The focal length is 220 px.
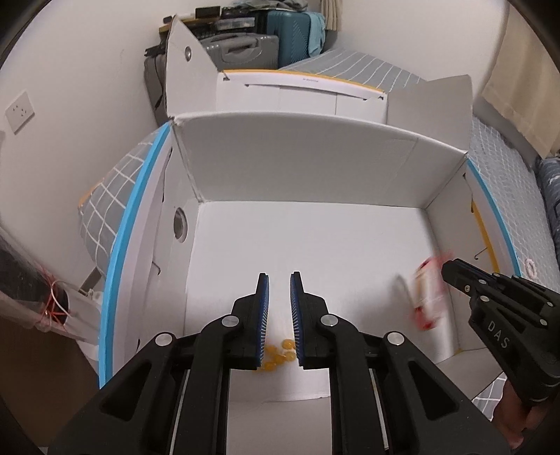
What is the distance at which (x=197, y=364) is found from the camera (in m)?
0.050

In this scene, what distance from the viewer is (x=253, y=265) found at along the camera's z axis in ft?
0.723

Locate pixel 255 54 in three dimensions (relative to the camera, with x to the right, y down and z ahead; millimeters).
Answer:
(-78, -595, 546)

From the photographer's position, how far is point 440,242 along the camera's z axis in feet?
0.800

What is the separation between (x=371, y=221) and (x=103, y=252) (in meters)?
0.368

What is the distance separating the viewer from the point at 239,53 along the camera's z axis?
0.499m

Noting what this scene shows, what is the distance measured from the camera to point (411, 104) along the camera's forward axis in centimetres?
28.2

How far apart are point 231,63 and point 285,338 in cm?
69.8

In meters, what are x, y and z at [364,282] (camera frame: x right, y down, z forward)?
(0.094, 0.058, 0.218)

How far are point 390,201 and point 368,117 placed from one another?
0.218 metres

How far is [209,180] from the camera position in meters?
0.222

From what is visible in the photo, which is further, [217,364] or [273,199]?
[273,199]

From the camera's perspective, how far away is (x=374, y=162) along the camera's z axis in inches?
8.12

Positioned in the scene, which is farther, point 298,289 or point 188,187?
point 188,187

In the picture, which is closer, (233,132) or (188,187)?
(233,132)

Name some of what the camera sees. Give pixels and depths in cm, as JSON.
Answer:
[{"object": "white cardboard box", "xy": [315, 168], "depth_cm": 21.6}]

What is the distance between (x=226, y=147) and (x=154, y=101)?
0.644m

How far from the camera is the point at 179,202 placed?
7.62 inches
